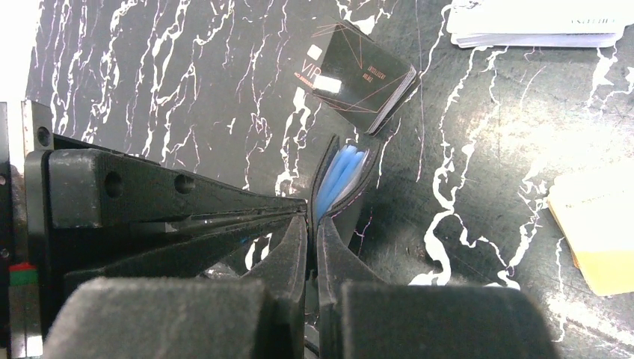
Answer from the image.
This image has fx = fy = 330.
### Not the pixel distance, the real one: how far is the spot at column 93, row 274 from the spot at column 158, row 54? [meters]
It comes to 0.36 m.

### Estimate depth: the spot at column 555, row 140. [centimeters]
19 cm or so.

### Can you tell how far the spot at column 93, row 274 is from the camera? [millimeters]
Somewhere near 92 mm.

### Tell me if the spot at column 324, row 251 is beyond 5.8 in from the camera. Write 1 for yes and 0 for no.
0

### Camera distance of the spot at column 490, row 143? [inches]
Approximately 8 in.

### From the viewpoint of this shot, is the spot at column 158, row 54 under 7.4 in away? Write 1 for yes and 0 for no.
0

